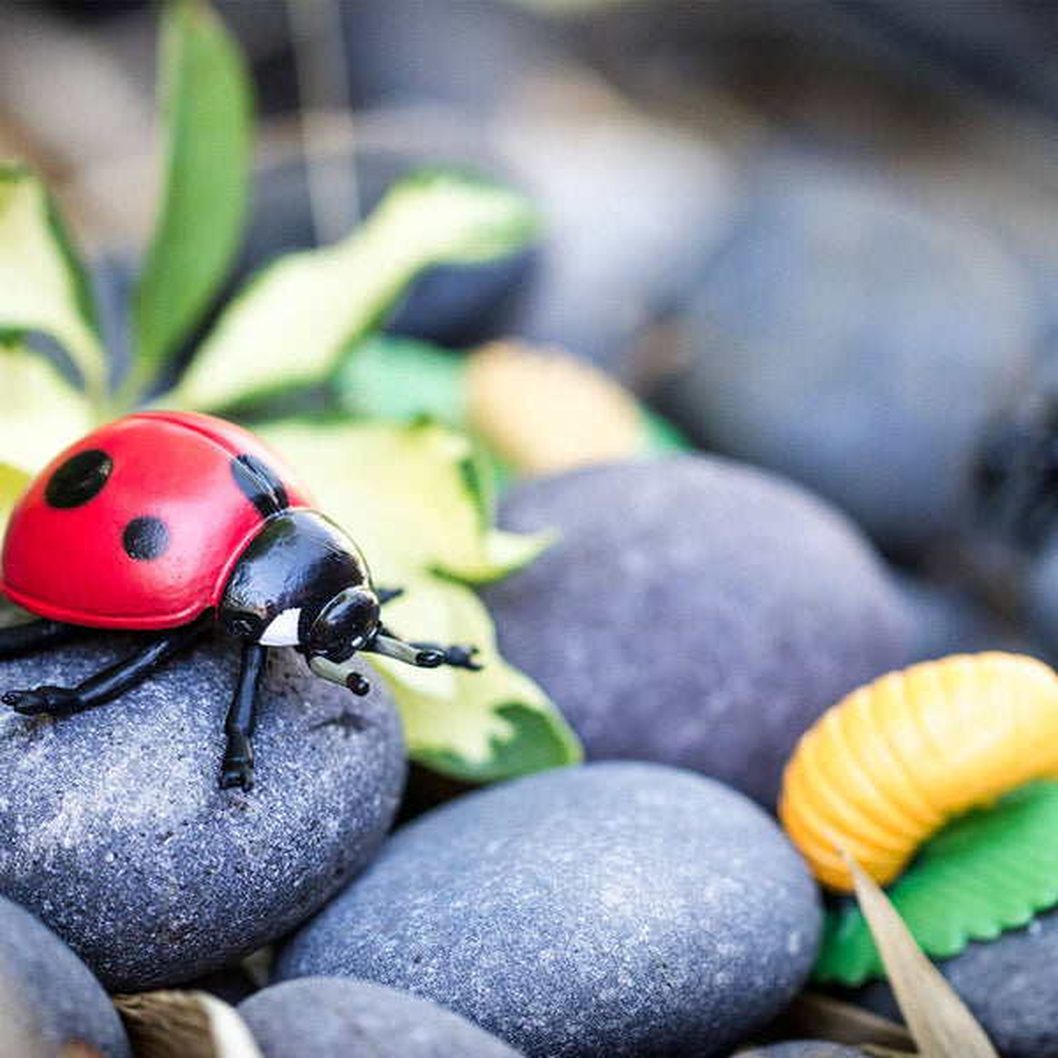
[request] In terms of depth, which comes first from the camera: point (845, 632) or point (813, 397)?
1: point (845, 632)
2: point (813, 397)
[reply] 1
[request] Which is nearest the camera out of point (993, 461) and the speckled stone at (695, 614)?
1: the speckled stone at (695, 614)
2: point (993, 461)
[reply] 1
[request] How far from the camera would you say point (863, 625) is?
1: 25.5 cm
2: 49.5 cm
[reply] 1
